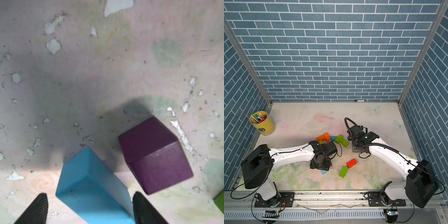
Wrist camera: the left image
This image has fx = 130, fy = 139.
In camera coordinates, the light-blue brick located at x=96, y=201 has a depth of 8.3 centimeters.
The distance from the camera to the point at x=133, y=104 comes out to 9.3 centimeters.
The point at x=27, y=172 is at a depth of 10.1 centimeters.
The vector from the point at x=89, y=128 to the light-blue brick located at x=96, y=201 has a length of 4.4 centimeters.
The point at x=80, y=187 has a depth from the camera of 7.8 centimeters.
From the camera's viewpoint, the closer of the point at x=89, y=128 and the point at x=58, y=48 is the point at x=58, y=48.
